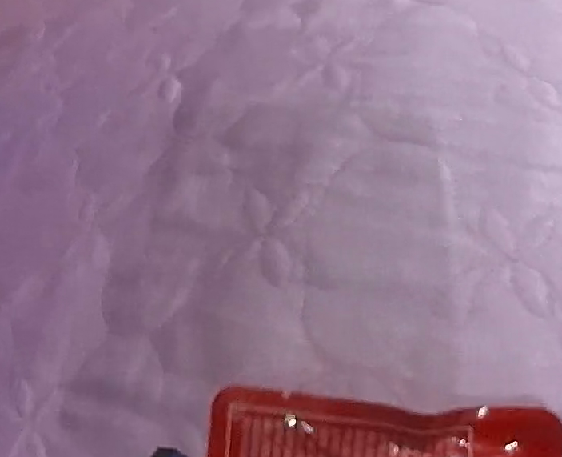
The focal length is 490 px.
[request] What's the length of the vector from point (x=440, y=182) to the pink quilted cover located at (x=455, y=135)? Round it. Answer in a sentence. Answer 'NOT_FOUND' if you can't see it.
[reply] The distance of point (x=440, y=182) from the pink quilted cover located at (x=455, y=135) is about 2 cm.
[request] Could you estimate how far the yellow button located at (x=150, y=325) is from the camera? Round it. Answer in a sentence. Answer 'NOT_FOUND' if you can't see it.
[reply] NOT_FOUND
